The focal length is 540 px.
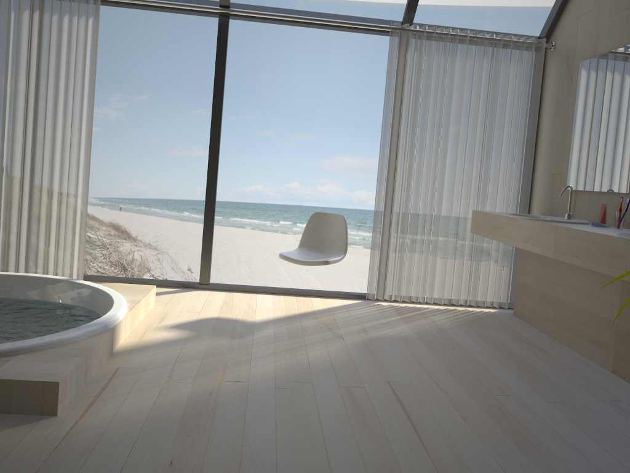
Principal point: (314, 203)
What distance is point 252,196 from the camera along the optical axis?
1435 cm

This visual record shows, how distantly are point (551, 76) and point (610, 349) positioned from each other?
2.11 m

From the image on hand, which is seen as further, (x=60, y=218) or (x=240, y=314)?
(x=60, y=218)

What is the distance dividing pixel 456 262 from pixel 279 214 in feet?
34.2

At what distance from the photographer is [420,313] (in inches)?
156

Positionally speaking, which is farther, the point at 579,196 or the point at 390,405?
the point at 579,196

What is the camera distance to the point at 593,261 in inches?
99.7

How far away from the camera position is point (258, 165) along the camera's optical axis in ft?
47.0

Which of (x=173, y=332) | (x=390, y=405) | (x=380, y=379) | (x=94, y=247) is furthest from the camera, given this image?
(x=94, y=247)

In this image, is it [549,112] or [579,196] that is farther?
[549,112]

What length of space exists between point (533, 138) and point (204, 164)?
10.9 metres

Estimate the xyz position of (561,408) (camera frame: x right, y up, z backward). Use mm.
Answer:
(1087, -900, -2403)

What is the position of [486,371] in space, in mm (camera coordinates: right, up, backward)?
(881, -863, -2802)

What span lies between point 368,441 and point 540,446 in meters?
0.65

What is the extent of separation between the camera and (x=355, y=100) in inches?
562

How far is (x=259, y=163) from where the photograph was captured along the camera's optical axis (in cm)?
1432

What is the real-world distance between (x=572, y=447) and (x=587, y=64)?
8.40 ft

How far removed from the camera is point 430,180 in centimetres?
415

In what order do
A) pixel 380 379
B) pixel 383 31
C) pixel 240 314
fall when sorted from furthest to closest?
pixel 383 31, pixel 240 314, pixel 380 379

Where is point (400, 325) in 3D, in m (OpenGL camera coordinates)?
(0.56, -0.80, -3.57)

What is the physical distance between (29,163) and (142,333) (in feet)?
5.80

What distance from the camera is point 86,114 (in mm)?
3911

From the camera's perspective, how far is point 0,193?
3.88 metres
